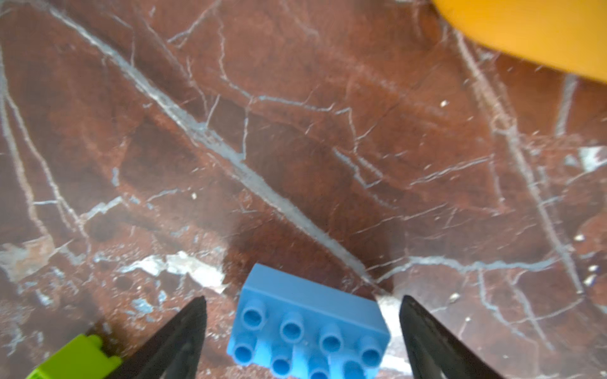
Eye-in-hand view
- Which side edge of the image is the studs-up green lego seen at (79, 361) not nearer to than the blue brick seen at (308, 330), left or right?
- Right
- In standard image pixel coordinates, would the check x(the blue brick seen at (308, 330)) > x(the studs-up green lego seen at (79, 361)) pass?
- Yes
